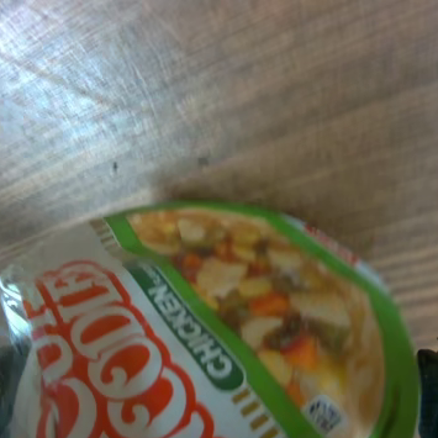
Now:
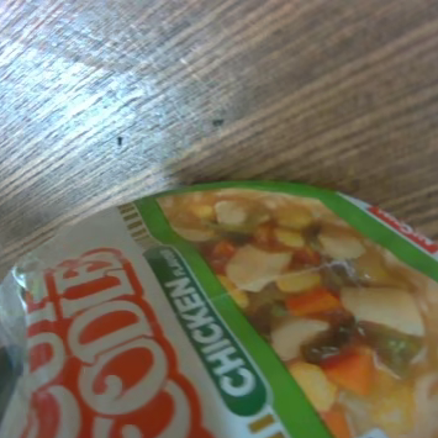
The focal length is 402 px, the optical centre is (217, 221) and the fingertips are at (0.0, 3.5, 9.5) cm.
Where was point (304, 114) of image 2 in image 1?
[275, 161]
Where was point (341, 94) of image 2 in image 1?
[306, 150]
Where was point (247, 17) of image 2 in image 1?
[234, 79]
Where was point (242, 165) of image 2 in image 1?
[220, 195]
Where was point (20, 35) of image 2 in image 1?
[36, 68]
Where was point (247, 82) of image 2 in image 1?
[231, 132]
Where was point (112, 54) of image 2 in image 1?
[118, 95]
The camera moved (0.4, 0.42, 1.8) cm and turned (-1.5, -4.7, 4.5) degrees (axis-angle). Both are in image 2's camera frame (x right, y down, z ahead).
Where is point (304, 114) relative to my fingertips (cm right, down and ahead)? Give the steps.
In image 1: (275, 161)
Lens distortion: small
Without the rotation = (275, 161) rotated by (1.5, 4.7, -4.5) degrees = (304, 143)
Disparity in y = 143 - 114 = 29 px
Pixels from centre = 143 - 221 = -78 px
Depth = (focal length · move down - pixels from centre · move ahead) / disparity = (402 · 0.42 - (-78) · 1.8) / 29 = (168.84 - (-140.4)) / 29 = 309.24 / 29 = 10.7 cm
Right of the camera = (x - centre x) · depth / focal length = (304 - 217) · 10.7 / 402 = 2.3 cm
Down from the camera = (y - centre y) · depth / focal length = (114 - 221) · 10.7 / 402 = -2.8 cm
From the fingertips = (right, down, depth) - fingertips = (2.3, -2.8, 10.7) - (0.0, 3.5, 9.5) = (2.3, -6.3, 1.2) cm
Between the fingers? no
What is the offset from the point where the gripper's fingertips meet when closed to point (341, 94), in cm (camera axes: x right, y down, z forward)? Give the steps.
In image 1: (306, 150)
Lens distortion: small
Without the rotation = (306, 150) rotated by (1.5, 4.7, -4.5) degrees = (335, 129)
Disparity in y = 129 - 94 = 35 px
Pixels from centre = 129 - 221 = -92 px
Depth = (focal length · move down - pixels from centre · move ahead) / disparity = (402 · 0.42 - (-92) · 1.8) / 35 = (168.84 - (-165.6)) / 35 = 334.44 / 35 = 9.6 cm
Right of the camera = (x - centre x) · depth / focal length = (341 - 217) · 9.6 / 402 = 3.0 cm
Down from the camera = (y - centre y) · depth / focal length = (94 - 221) · 9.6 / 402 = -3.0 cm
From the fingertips = (right, down, depth) - fingertips = (3.0, -3.0, 9.6) - (0.0, 3.5, 9.5) = (3.0, -6.5, 0.1) cm
Between the fingers? no
